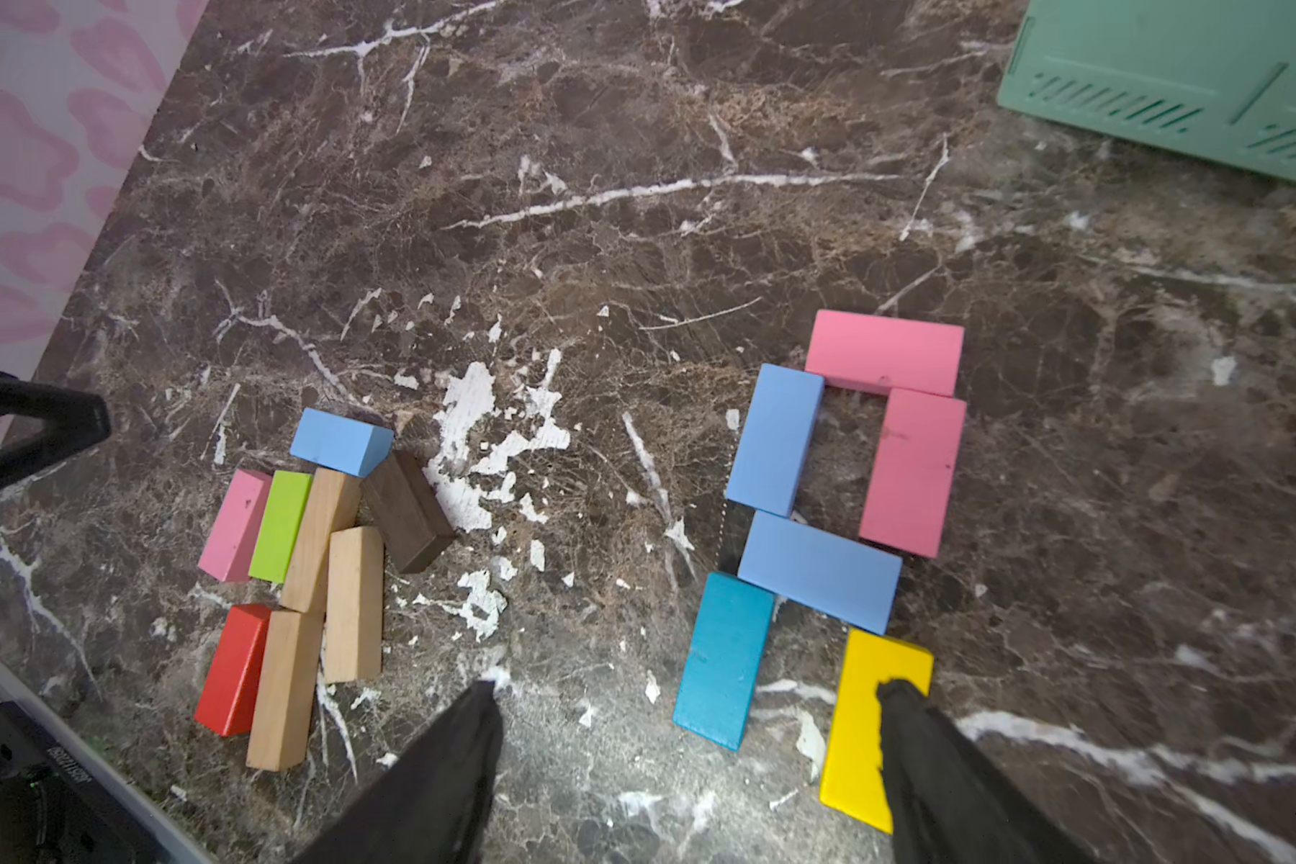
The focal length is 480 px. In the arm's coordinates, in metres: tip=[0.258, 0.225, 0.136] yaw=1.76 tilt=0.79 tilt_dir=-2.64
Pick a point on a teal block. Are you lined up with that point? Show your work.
Teal block: pixel (724, 659)
Where the gripper would land if it went straight down: (773, 641)
Gap right in the image ≈ -0.019 m
Gap up in the image ≈ -0.007 m
Image right, in the arm's axes = (cos(yaw), sin(yaw)) = (cos(1.76), sin(1.76)) = (-0.188, 0.982)
Image up, in the arm's axes = (-sin(yaw), cos(yaw)) = (-0.982, -0.188)
Move = gap right × image right + gap up × image up = -0.019 × (-0.188, 0.982) + (-0.007) × (-0.982, -0.188) = (0.010, -0.017) m
Target = tip + move = (0.258, 0.225) + (0.010, -0.017) = (0.268, 0.208) m
Length of the move = √(0.010² + (-0.017)²) = 0.01972 m
Lined up (within 0.02 m)? 0.01972 < 0.02, so yes
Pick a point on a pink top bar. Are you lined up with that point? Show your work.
Pink top bar: pixel (884, 351)
Where the gripper would land if it went straight down: (773, 641)
Gap right in the image ≈ 0.054 m
Gap up in the image ≈ 0.112 m
Image right, in the arm's axes = (cos(yaw), sin(yaw)) = (cos(1.76), sin(1.76)) = (-0.188, 0.982)
Image up, in the arm's axes = (-sin(yaw), cos(yaw)) = (-0.982, -0.188)
Move = gap right × image right + gap up × image up = 0.054 × (-0.188, 0.982) + 0.112 × (-0.982, -0.188) = (-0.120, 0.032) m
Target = tip + move = (0.258, 0.225) + (-0.120, 0.032) = (0.138, 0.257) m
Length of the move = √((-0.120)² + 0.032²) = 0.124 m
Lined up (within 0.02 m)? 0.124 ≥ 0.02, so no
